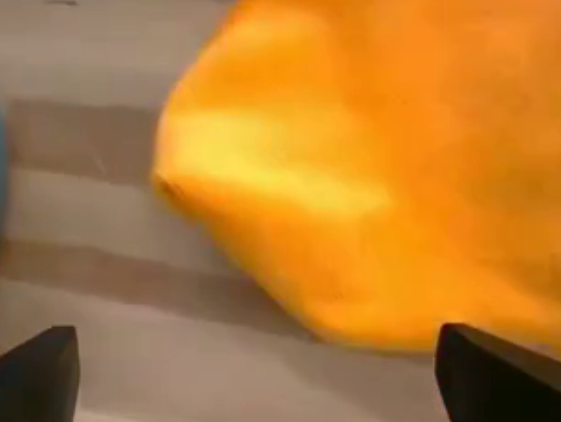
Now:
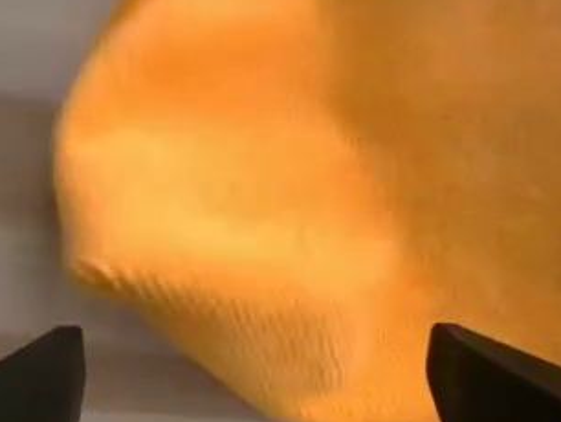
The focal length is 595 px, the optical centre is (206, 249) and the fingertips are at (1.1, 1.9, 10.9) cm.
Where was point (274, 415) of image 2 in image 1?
[304, 321]
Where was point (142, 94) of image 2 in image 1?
[215, 91]
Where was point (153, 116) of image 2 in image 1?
[217, 101]
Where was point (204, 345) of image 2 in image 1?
[249, 256]
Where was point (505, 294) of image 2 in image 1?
[472, 220]
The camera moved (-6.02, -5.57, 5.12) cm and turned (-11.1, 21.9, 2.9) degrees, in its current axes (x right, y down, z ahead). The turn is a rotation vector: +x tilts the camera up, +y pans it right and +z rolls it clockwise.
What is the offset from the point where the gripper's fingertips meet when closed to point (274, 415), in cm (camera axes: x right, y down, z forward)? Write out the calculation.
Match in image 1: (304, 321)
Lens distortion: small
With the camera's turn undone = (304, 321) rotated by (11.1, -21.9, -2.9) degrees = (74, 205)
Shift in y = 205 - 415 = -210 px
Pixels from centre = 205 - 249 = -44 px
Depth = (focal length × move down - pixels from centre × move ahead) / shift = (595 × (-5.57) - (-44) × 5.12) / (-210) = (-3314.15 - (-225.28)) / (-210) = -3088.87 / (-210) = 14.7 cm
Right of the camera = (x - centre x) × depth / focal length = (274 - 206) × 14.7 / 595 = 1.7 cm
Down from the camera = (y - centre y) × depth / focal length = (415 - 249) × 14.7 / 595 = 4.1 cm
From the fingertips = (right, down, depth) - fingertips = (1.7, 4.1, 14.7) - (1.1, 1.9, 10.9) = (0.6, 2.2, 3.8) cm
Between the fingers? no
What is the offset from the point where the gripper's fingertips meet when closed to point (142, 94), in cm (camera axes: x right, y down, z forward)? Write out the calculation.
Match in image 1: (215, 91)
Lens distortion: small
With the camera's turn undone = (215, 91) rotated by (11.1, -21.9, -2.9) degrees = (-45, -54)
Shift in x = -45 - 142 = -187 px
Pixels from centre = -45 - 206 = -251 px
Depth = (focal length × move right - pixels from centre × move ahead) / shift = (595 × (-6.02) - (-251) × 5.12) / (-187) = (-3581.9 - (-1285.12)) / (-187) = -2296.78 / (-187) = 12.3 cm
Right of the camera = (x - centre x) × depth / focal length = (142 - 206) × 12.3 / 595 = -1.3 cm
Down from the camera = (y - centre y) × depth / focal length = (94 - 249) × 12.3 / 595 = -3.2 cm
From the fingertips = (right, down, depth) - fingertips = (-1.3, -3.2, 12.3) - (1.1, 1.9, 10.9) = (-2.4, -5.1, 1.4) cm
Between the fingers? no
